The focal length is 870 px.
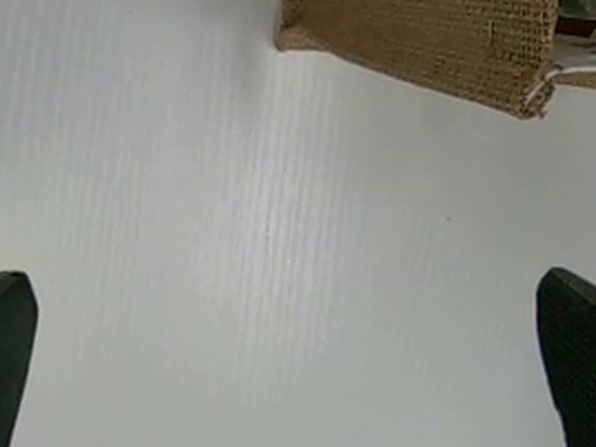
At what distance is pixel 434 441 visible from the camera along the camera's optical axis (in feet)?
1.403

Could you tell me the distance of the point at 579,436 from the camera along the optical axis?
13.1cm

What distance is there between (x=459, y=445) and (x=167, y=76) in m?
0.235

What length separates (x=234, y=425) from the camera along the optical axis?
0.384 meters

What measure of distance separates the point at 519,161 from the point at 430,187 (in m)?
0.046

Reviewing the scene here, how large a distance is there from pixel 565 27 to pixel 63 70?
18.1 centimetres

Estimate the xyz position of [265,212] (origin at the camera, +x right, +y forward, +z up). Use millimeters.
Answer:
(-14, 359, 5)

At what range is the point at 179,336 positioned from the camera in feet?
1.187

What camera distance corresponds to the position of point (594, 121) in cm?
40.7

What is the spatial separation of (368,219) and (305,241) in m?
0.030

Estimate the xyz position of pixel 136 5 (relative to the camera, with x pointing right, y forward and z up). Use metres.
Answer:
(-0.060, 0.316, 0.081)

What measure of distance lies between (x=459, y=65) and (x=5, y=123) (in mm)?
169

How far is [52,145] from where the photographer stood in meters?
0.320

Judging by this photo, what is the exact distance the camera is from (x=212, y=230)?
0.353 m

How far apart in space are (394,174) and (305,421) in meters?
0.118

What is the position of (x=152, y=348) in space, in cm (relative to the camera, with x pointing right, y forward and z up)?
(-6.0, 35.9, -5.1)

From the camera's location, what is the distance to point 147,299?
0.352 metres

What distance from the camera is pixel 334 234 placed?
37.4 centimetres
